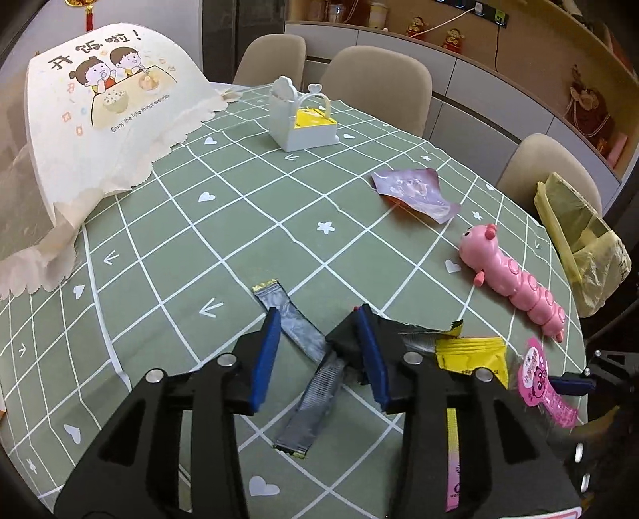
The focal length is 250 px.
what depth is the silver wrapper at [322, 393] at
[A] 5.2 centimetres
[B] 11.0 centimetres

[B] 11.0 centimetres

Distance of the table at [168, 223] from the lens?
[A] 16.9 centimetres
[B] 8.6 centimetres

[A] 16.9 centimetres

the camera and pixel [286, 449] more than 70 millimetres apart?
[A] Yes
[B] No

[A] Yes

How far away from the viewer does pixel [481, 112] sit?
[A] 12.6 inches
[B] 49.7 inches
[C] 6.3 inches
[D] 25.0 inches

[D] 25.0 inches

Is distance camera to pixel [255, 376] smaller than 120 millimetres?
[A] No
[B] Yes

[B] Yes

